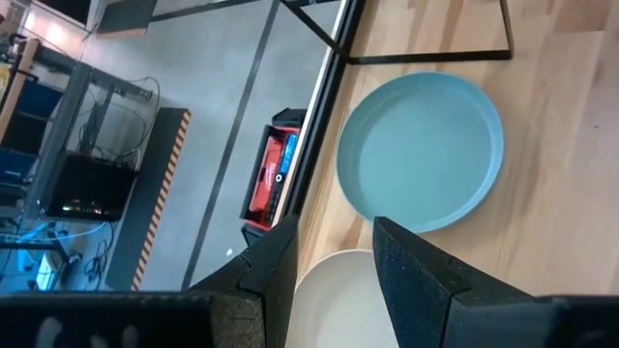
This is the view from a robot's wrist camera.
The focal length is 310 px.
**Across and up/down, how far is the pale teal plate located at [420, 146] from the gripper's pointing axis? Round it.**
right: 11 centimeters / down: 4 centimeters

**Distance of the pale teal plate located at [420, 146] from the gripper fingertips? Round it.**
28 centimeters

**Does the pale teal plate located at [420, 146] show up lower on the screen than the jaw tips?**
no

